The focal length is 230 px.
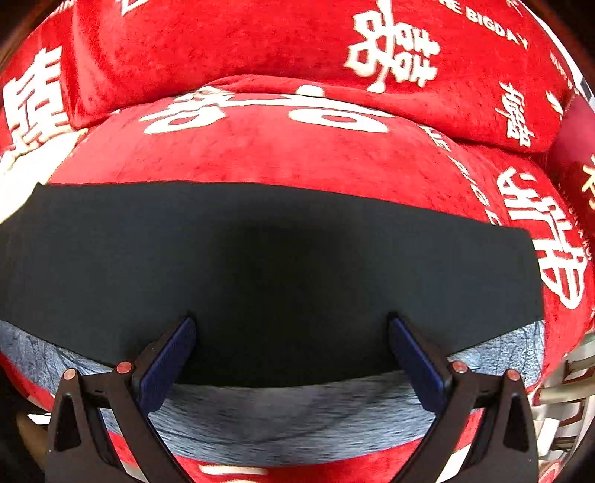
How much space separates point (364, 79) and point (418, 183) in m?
0.24

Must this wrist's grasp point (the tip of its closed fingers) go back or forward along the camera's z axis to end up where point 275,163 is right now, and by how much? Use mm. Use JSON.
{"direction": "forward", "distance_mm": 57}

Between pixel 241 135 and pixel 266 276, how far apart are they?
0.16 m

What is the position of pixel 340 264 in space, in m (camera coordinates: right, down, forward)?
(0.028, 0.008, 0.135)

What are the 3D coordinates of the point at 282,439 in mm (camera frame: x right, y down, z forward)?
(-6, 103, 94)

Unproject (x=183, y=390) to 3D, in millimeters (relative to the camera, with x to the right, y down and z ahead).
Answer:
(-61, 77, 99)

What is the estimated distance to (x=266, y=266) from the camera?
131mm

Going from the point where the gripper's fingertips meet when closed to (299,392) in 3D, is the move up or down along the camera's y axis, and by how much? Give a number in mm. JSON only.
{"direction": "down", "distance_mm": 40}

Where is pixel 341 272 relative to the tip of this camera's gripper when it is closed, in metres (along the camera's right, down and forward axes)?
(0.027, -0.024, 0.004)

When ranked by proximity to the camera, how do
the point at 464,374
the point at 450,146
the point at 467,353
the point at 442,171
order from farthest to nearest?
the point at 450,146 → the point at 442,171 → the point at 467,353 → the point at 464,374

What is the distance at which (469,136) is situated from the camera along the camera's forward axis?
277 mm

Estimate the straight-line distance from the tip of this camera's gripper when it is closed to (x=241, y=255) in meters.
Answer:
0.05

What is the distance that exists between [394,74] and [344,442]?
466 mm

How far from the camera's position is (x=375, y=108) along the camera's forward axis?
0.905 feet

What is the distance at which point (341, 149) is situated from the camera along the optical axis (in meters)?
0.20

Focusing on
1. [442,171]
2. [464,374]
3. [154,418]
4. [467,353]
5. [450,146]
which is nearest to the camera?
[464,374]

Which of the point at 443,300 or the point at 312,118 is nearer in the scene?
the point at 443,300

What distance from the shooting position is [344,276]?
0.13 metres

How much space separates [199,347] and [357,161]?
19.7 cm

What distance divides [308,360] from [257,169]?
0.15 metres

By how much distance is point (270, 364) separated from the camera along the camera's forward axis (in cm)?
11.0

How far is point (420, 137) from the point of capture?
24.6 centimetres

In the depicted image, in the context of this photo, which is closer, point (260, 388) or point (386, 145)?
point (260, 388)

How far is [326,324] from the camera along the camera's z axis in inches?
4.76

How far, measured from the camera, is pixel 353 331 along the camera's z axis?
0.394ft

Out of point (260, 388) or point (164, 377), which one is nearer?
point (164, 377)
